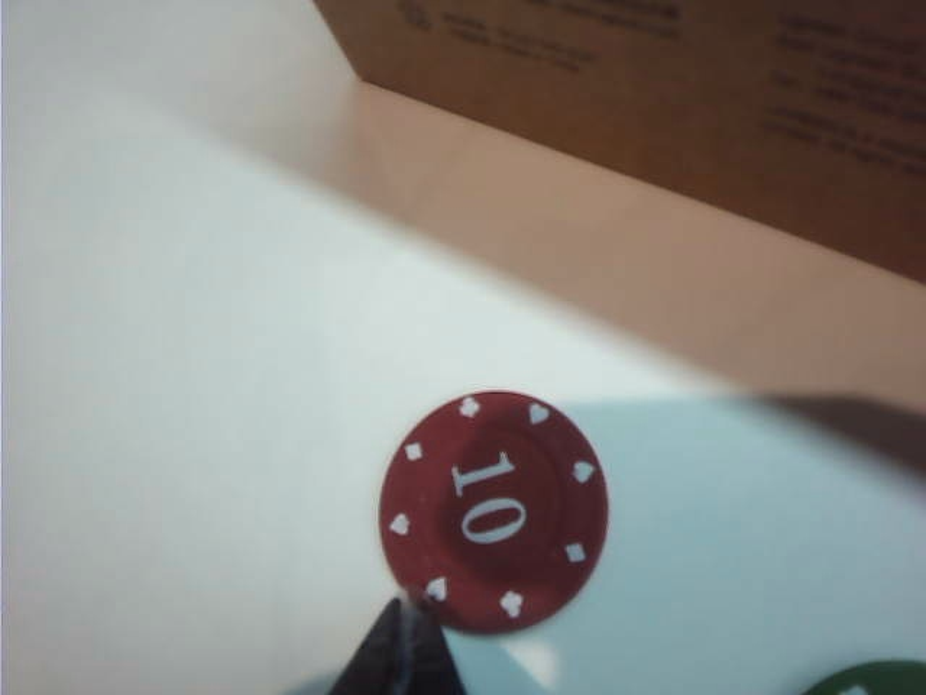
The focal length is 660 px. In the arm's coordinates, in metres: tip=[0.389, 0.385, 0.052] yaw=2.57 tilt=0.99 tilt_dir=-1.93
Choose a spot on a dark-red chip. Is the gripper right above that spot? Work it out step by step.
Dark-red chip: pixel (492, 510)
Going straight down, the gripper lands at: (437, 604)
Offset right in the picture ≈ 0.009 m
Offset up in the picture ≈ 0.014 m
Picture right, in the arm's axes = (cos(yaw), sin(yaw)) = (cos(2.57), sin(2.57)) = (-0.841, 0.541)
Picture up, in the arm's axes = (-sin(yaw), cos(yaw)) = (-0.541, -0.841)
Move = offset right × picture right + offset up × picture up = 0.009 × (-0.841, 0.541) + 0.014 × (-0.541, -0.841) = (-0.015, -0.007) m
New position = tip + move = (0.389, 0.385) + (-0.015, -0.007) = (0.374, 0.378) m
Distance to move = √((-0.015)² + (-0.007)²) = 0.017 m
Lined up (within 0.02 m)? 0.017 < 0.02, so yes
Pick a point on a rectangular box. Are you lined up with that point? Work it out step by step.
Rectangular box: pixel (651, 87)
Going straight down, the gripper lands at: (437, 604)
Offset right in the picture ≈ 0.041 m
Offset up in the picture ≈ 0.070 m
Picture right, in the arm's axes = (cos(yaw), sin(yaw)) = (cos(2.57), sin(2.57)) = (-0.841, 0.541)
Picture up, in the arm's axes = (-sin(yaw), cos(yaw)) = (-0.541, -0.841)
Move = offset right × picture right + offset up × picture up = 0.041 × (-0.841, 0.541) + 0.070 × (-0.541, -0.841) = (-0.072, -0.037) m
New position = tip + move = (0.389, 0.385) + (-0.072, -0.037) = (0.317, 0.348) m
Distance to move = √((-0.072)² + (-0.037)²) = 0.081 m
Lined up (within 0.02 m)? 0.081 ≥ 0.02, so no
